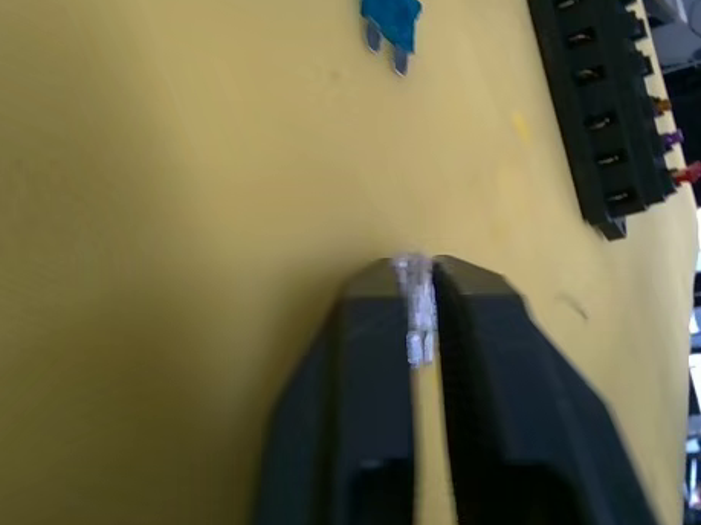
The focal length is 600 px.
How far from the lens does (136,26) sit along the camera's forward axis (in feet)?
0.24

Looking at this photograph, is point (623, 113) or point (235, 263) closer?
point (235, 263)

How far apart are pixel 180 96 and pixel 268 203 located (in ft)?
0.06

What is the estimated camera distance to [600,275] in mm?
231

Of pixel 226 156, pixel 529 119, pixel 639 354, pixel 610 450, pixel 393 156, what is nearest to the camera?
pixel 610 450

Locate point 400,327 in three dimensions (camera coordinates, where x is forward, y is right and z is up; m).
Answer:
(0.075, 0.006, -0.008)

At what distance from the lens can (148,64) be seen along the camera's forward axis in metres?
0.07

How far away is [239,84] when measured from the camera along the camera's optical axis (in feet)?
0.29

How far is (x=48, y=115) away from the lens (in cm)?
6.4

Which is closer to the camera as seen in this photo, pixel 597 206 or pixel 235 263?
pixel 235 263

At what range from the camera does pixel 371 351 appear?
0.232 feet

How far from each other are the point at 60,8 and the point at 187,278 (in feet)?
0.11

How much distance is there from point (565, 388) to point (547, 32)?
0.19 meters

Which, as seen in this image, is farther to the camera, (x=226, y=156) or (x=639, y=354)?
(x=639, y=354)

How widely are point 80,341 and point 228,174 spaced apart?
0.03 meters

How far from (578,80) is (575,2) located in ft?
0.10

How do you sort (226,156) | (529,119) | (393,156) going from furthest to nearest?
(529,119), (393,156), (226,156)

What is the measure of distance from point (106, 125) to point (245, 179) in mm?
21

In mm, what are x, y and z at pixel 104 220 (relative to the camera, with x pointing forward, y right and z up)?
(68, -28, 5)

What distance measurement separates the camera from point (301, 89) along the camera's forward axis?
3.87 inches

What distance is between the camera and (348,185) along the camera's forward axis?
10.4cm

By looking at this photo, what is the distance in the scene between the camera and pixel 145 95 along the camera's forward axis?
7.4 centimetres

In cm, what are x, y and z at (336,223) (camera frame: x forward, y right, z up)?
(9.9, -0.2, 0.6)
